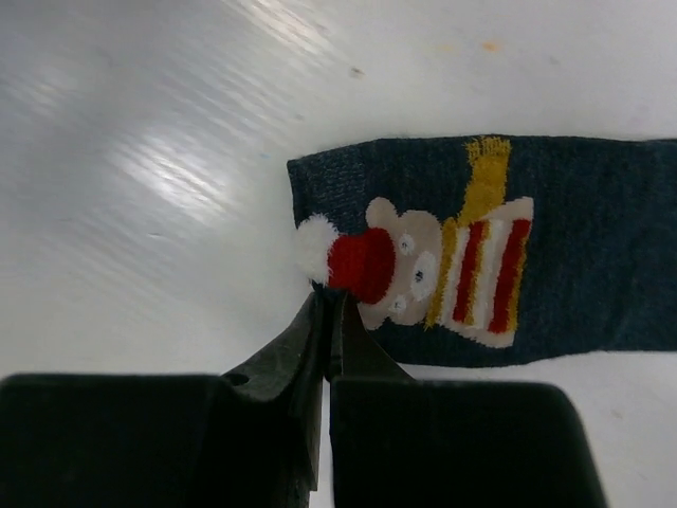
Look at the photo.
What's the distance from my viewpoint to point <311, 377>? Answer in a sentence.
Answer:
The camera is 7.7 cm from point <311, 377>.
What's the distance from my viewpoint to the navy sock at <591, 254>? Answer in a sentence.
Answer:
The camera is 14.5 cm from the navy sock at <591, 254>.
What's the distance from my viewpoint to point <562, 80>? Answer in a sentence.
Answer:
The camera is 13.6 cm from point <562, 80>.
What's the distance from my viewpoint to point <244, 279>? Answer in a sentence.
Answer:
The camera is 15.3 cm from point <244, 279>.
